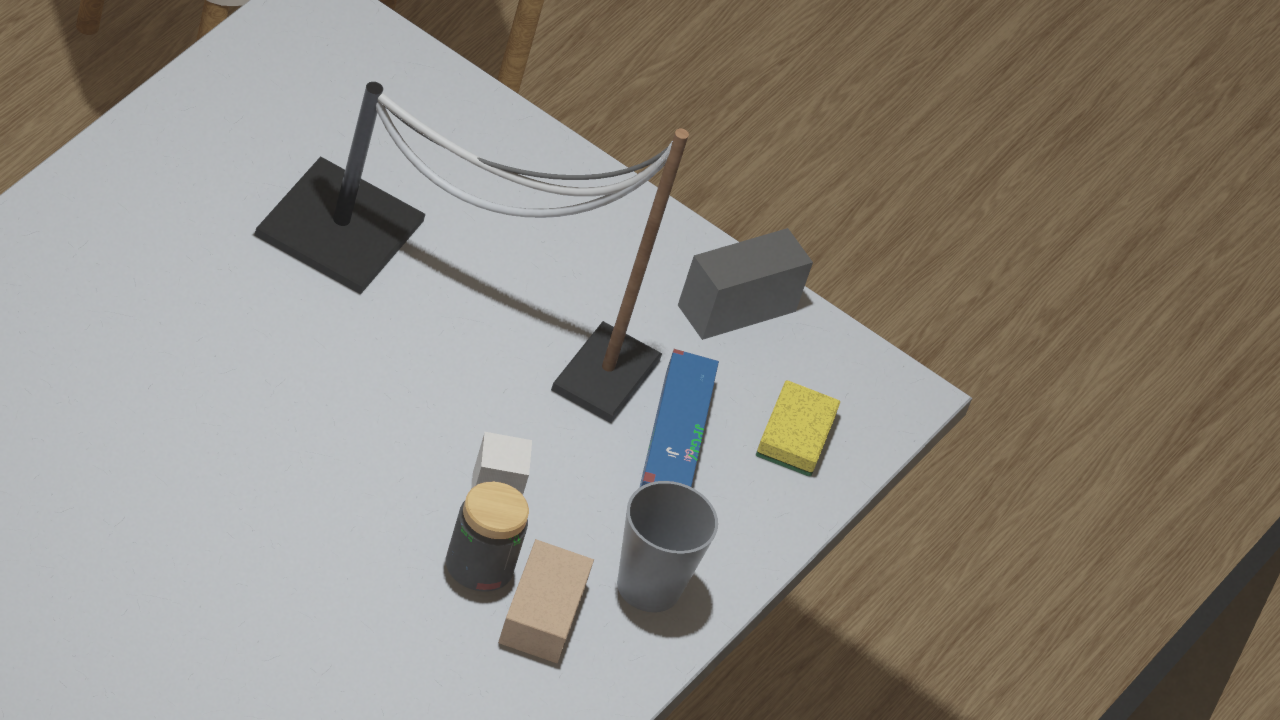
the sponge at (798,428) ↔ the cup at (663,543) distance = 23 cm
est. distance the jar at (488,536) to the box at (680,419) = 30 cm
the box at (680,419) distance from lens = 508 cm
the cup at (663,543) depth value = 498 cm
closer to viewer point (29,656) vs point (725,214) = point (29,656)
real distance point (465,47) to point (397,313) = 131 cm
